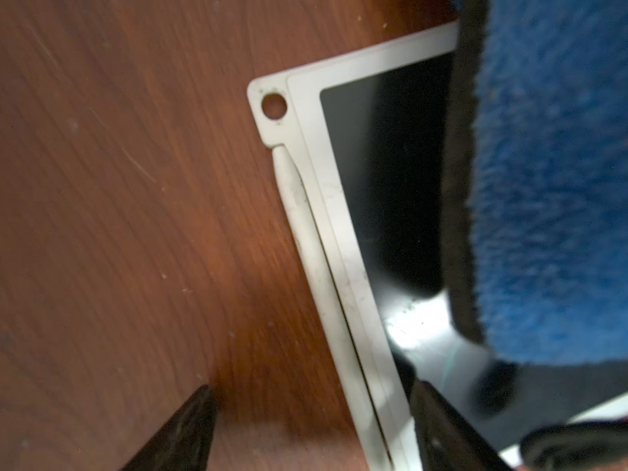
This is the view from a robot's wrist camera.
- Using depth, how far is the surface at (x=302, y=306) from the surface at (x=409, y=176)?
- Taking depth into account, the surface at (x=302, y=306) and the surface at (x=409, y=176) are 5.8 cm apart.
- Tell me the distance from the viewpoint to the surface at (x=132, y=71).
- Looking through the camera, the surface at (x=132, y=71) is about 8.9 cm away.
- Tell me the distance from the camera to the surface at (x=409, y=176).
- Looking through the camera, the surface at (x=409, y=176) is about 9.4 cm away.
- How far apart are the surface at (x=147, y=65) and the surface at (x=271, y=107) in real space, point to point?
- Going straight from the surface at (x=147, y=65) to the surface at (x=271, y=107) covers 4.2 cm.
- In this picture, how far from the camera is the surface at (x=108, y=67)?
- The estimated depth of the surface at (x=108, y=67) from the camera is 8.8 cm.
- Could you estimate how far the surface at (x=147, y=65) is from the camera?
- Along the camera's viewing axis, the surface at (x=147, y=65) is 8.9 cm out.
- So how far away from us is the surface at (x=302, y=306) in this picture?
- The estimated depth of the surface at (x=302, y=306) from the camera is 9.6 cm.
